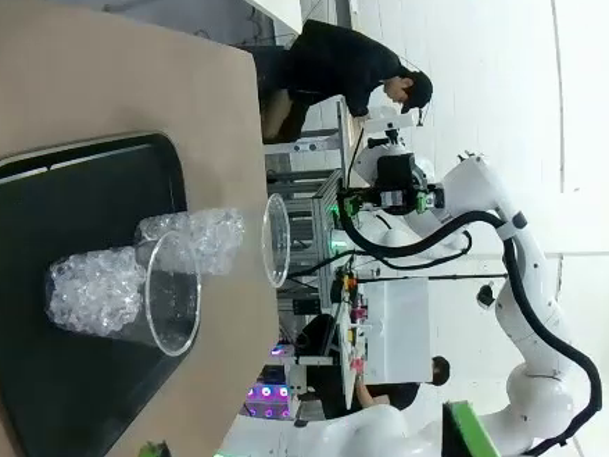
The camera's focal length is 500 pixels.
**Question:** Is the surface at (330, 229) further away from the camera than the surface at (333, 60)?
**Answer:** Yes

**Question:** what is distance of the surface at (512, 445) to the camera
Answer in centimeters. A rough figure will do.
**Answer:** 76 cm

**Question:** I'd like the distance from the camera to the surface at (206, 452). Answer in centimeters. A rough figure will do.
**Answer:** 65 cm

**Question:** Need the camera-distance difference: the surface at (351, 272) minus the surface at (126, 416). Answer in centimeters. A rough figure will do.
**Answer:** 252 cm

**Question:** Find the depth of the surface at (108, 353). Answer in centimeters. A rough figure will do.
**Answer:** 45 cm

